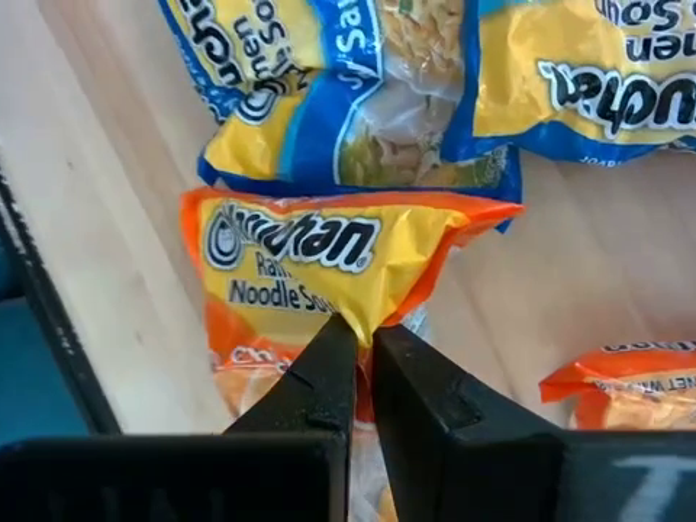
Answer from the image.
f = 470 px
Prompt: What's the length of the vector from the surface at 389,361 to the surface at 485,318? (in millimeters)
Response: 105 mm

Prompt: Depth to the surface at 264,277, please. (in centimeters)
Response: 12.2 cm

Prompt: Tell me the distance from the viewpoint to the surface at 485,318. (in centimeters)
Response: 18.1 cm

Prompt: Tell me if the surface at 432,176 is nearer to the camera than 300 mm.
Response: Yep

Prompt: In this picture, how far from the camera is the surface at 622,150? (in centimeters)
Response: 13.8 cm

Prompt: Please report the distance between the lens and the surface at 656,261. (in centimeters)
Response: 16.3 cm

